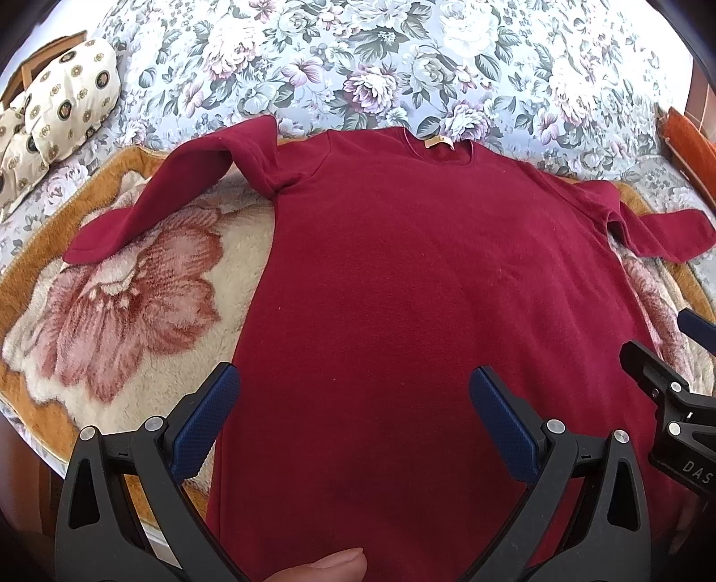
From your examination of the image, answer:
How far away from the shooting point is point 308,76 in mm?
310

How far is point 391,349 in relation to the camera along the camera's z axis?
148 mm

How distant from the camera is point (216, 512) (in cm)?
8.8

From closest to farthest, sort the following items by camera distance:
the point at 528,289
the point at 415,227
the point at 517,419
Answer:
the point at 517,419
the point at 528,289
the point at 415,227

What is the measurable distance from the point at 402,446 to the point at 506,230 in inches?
7.81

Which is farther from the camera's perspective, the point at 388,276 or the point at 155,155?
the point at 155,155

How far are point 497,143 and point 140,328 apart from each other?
1.650ft

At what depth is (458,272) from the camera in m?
0.182

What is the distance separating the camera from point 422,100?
0.322 meters

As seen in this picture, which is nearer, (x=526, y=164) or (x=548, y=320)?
(x=548, y=320)

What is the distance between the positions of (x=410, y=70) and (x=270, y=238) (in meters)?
0.328

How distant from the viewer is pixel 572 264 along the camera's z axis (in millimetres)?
195

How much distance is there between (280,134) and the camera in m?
0.365

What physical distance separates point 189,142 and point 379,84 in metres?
0.287

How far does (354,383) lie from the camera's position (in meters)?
0.136

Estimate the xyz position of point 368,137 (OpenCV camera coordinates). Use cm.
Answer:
(1.9, -21.2, 33.3)

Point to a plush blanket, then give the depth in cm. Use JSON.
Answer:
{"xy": [125, 305], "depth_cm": 16.5}

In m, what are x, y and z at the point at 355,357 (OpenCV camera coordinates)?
(0.000, 0.034, 0.145)
